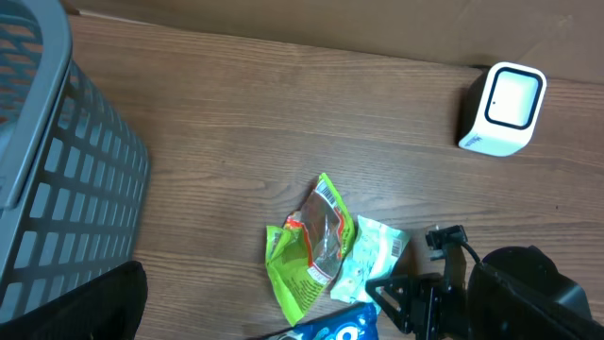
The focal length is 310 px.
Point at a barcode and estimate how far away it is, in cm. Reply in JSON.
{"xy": [324, 192], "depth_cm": 42.8}
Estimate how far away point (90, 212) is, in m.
0.31
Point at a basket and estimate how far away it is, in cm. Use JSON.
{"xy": [74, 160], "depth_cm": 26.9}
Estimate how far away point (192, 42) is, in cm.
53.9
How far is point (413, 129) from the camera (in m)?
0.52
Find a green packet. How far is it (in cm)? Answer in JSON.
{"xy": [309, 246], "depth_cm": 40.7}
